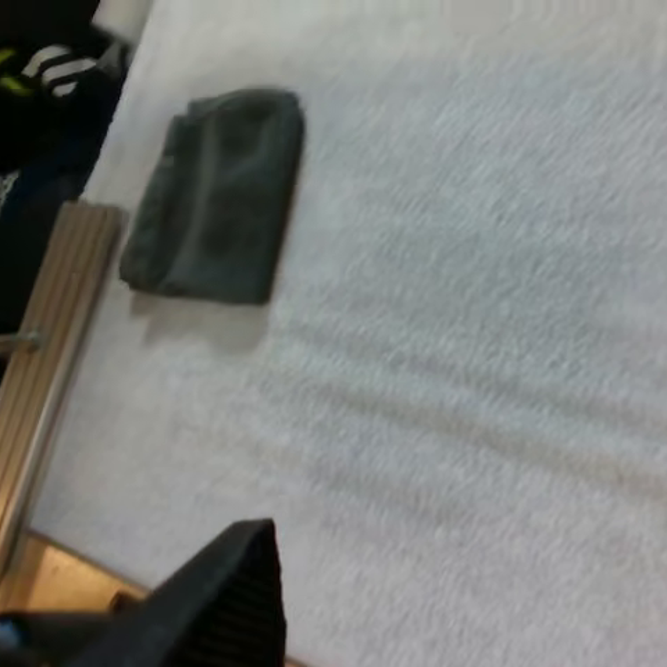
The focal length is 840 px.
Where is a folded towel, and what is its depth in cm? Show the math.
Pixel: (220, 195)
Edges: (191, 297), (238, 90)
Size in pixels = √((238 − 191)² + (297 − 90)²) = 212 px
Real size ≈ 15.2 cm
Distance = focal length × real size / size in pixels = 840 × 15.2 / 212 = 60.2 cm
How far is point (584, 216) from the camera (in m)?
0.456
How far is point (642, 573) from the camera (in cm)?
39.1
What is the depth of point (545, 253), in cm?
46.4
